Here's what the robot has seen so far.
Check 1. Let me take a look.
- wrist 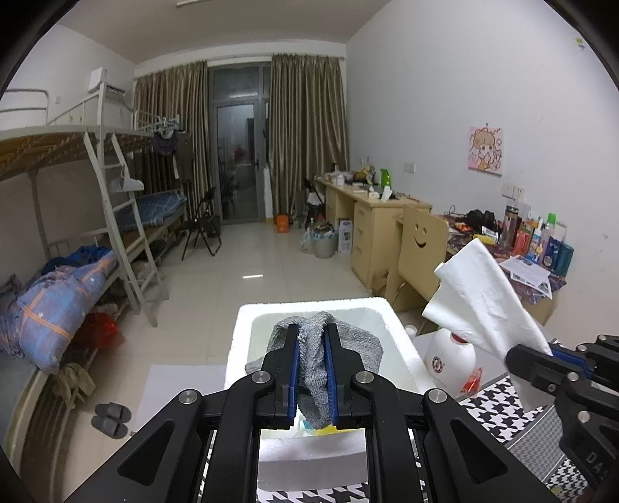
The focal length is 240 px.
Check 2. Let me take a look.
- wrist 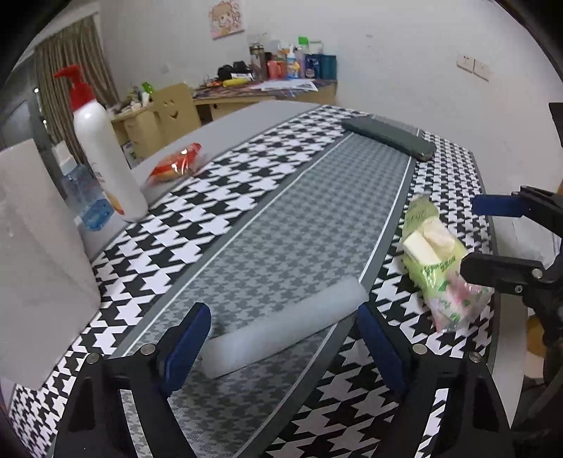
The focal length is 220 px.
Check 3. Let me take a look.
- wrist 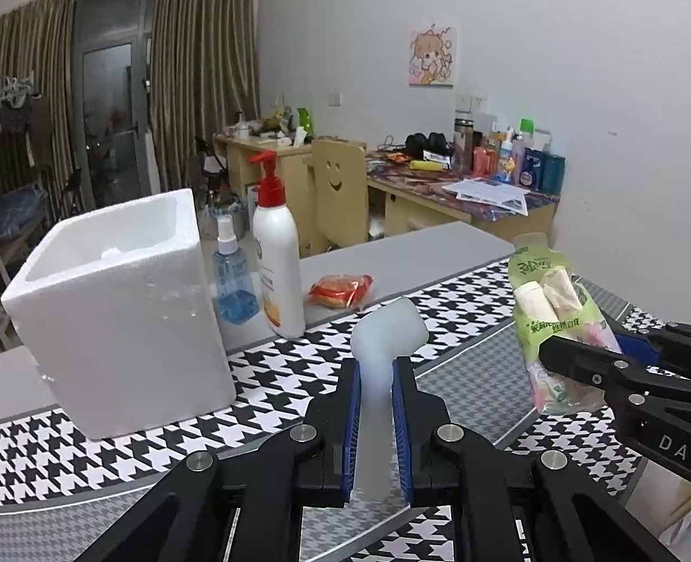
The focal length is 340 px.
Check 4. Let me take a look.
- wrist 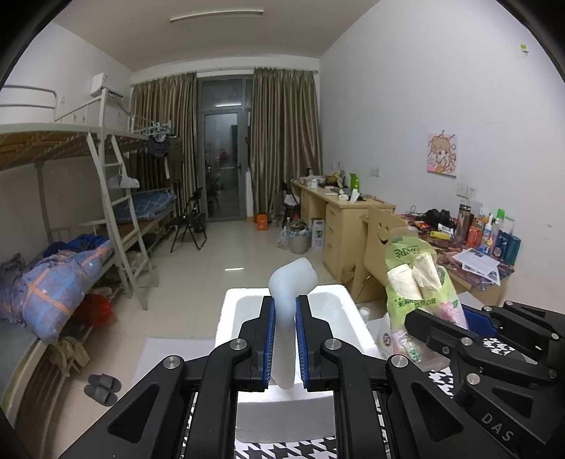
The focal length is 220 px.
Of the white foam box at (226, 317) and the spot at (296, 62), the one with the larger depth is the spot at (296, 62).
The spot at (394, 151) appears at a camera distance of 169.7 cm.
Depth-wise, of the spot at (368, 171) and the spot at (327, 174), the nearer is the spot at (368, 171).
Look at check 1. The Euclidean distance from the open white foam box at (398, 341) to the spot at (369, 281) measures 175.9 cm.
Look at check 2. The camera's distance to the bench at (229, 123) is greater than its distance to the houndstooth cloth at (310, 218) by 19.9 cm.
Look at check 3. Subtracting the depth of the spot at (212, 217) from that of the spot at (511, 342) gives -201.2 cm.
